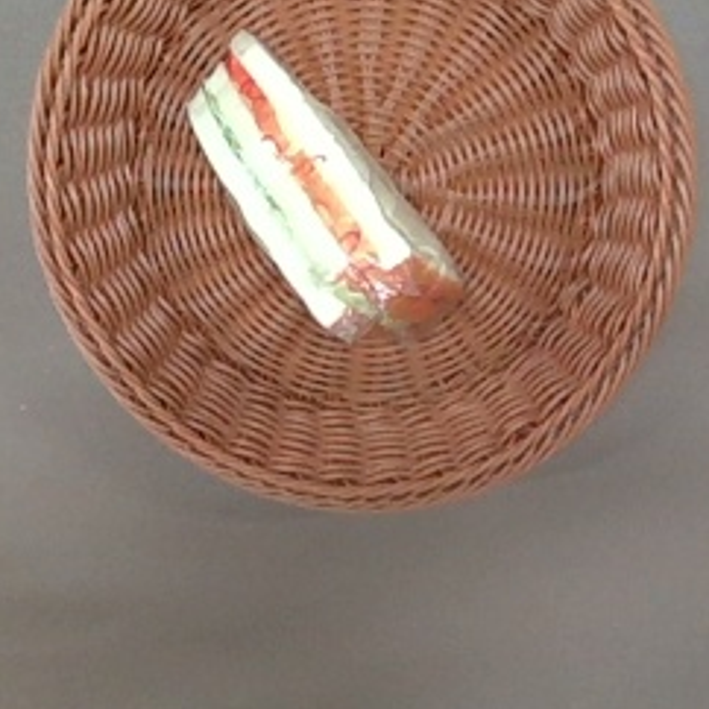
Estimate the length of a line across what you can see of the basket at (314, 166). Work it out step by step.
Physical size ≈ 28.8 cm
Endpoints: (30, 166), (692, 166)
Size in the image = 692 - 30 = 662 px
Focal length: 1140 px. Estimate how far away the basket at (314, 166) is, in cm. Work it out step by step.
Distance = focal length * physical size / size in the image = 1140 * 28.8 / 662 = 49.6 cm
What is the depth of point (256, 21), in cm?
51.5
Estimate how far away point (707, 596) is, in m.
0.62
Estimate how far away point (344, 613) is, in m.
0.63
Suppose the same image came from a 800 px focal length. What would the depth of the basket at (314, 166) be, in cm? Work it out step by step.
Distance = focal length * physical size / size in the image = 800 * 28.8 / 662 = 34.8 cm
